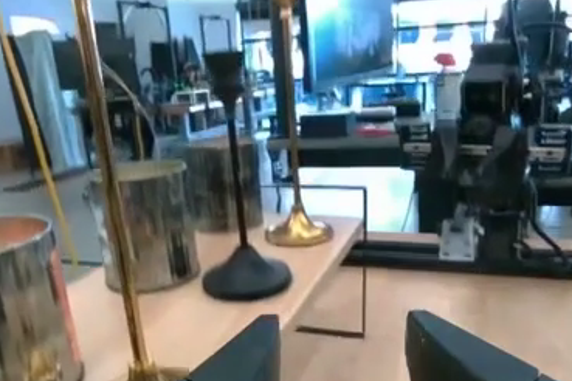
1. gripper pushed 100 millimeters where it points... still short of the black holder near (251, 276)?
yes
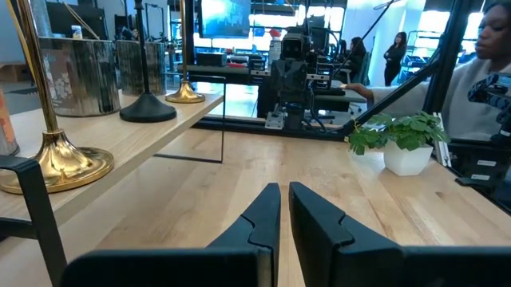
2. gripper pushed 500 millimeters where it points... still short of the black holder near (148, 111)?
no
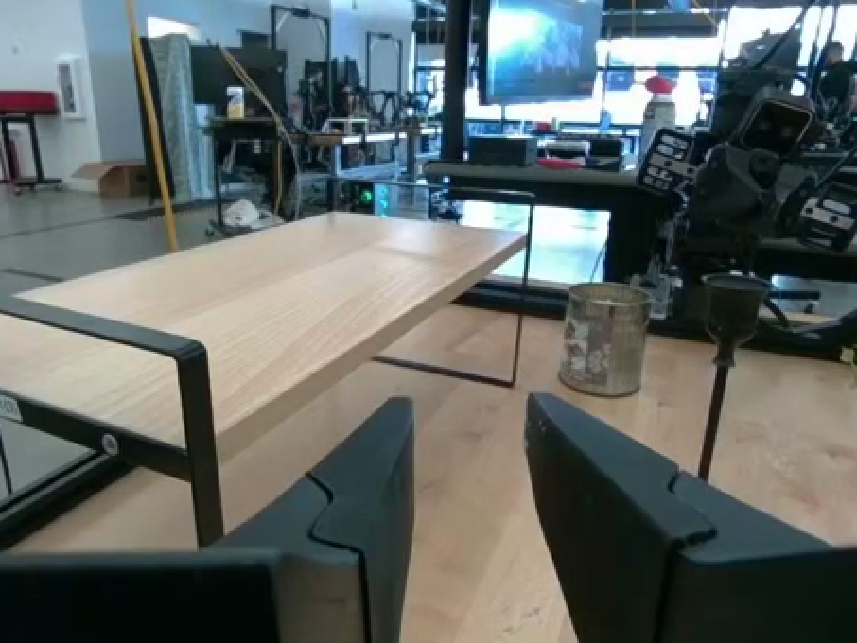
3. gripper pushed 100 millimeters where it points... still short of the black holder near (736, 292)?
yes
